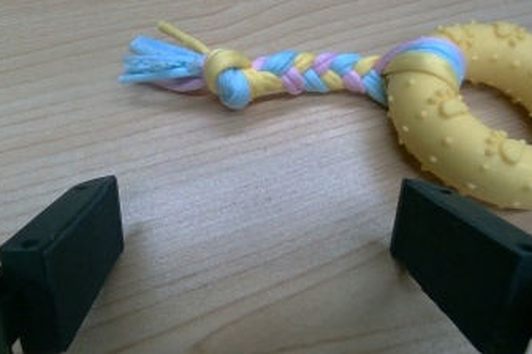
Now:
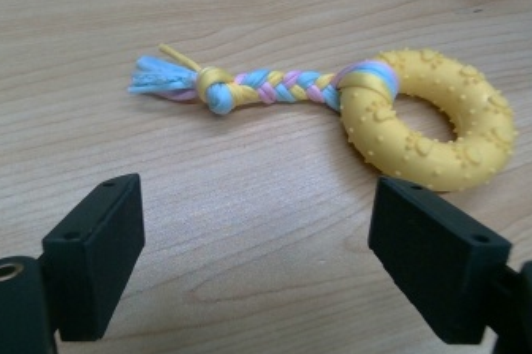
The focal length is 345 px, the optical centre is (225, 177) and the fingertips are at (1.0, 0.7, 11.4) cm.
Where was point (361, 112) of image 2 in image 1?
[420, 105]
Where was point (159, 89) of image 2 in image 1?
[157, 77]
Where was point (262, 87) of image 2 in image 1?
[287, 74]
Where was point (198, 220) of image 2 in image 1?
[207, 246]
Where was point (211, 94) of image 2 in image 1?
[223, 82]
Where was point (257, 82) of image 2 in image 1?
[281, 68]
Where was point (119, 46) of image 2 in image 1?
[111, 26]
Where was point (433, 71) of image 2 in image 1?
[510, 50]
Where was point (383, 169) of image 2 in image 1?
[448, 180]
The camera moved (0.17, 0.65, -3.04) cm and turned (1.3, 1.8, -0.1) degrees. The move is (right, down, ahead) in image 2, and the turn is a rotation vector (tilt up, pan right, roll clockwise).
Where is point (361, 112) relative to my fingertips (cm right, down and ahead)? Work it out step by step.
Match in image 1: (420, 105)
Lens distortion: small
With the camera's turn undone = (420, 105) rotated by (-1.3, -1.8, 0.1) degrees = (405, 115)
Shift in x = 405 - 361 = 44 px
Pixels from centre = 405 - 225 = 180 px
Depth = (focal length × move right - pixels from centre × move ahead) / shift = (345 × 0.17 - 180 × (-3.04)) / 44 = (58.65 - (-547.2)) / 44 = 605.85 / 44 = 13.8 cm
Right of the camera = (x - centre x) × depth / focal length = (361 - 225) × 13.8 / 345 = 5.4 cm
Down from the camera = (y - centre y) × depth / focal length = (112 - 177) × 13.8 / 345 = -2.6 cm
From the fingertips = (right, down, depth) - fingertips = (5.4, -2.6, 13.8) - (1.0, 0.7, 11.4) = (4.4, -3.3, 2.4) cm
Between the fingers? no
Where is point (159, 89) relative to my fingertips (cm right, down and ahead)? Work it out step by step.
Match in image 1: (157, 77)
Lens distortion: small
With the camera's turn undone = (157, 77) rotated by (-1.3, -1.8, 0.1) degrees = (146, 85)
Shift in x = 146 - 159 = -13 px
Pixels from centre = 146 - 225 = -79 px
Depth = (focal length × move right - pixels from centre × move ahead) / shift = (345 × 0.17 - (-79) × (-3.04)) / (-13) = (58.65 - 240.16) / (-13) = -181.51 / (-13) = 14.0 cm
Right of the camera = (x - centre x) × depth / focal length = (159 - 225) × 14.0 / 345 = -2.7 cm
Down from the camera = (y - centre y) × depth / focal length = (89 - 177) × 14.0 / 345 = -3.6 cm
From the fingertips = (right, down, depth) - fingertips = (-2.7, -3.6, 14.0) - (1.0, 0.7, 11.4) = (-3.7, -4.3, 2.6) cm
Between the fingers? no
